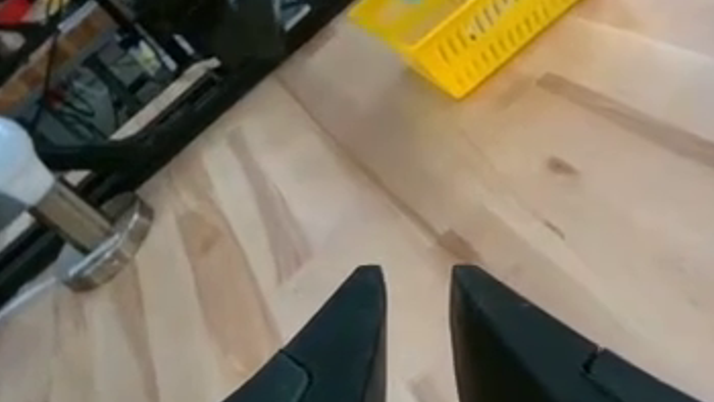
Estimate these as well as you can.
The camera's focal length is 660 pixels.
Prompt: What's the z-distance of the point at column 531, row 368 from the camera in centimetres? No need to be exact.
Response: about 7 centimeters

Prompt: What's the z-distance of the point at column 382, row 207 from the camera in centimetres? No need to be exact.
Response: about 40 centimeters

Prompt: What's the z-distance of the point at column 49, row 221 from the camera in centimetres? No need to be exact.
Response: about 55 centimeters

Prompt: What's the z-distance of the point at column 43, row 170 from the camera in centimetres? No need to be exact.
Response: about 54 centimeters

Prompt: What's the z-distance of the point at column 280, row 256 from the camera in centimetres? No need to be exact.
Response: about 43 centimeters

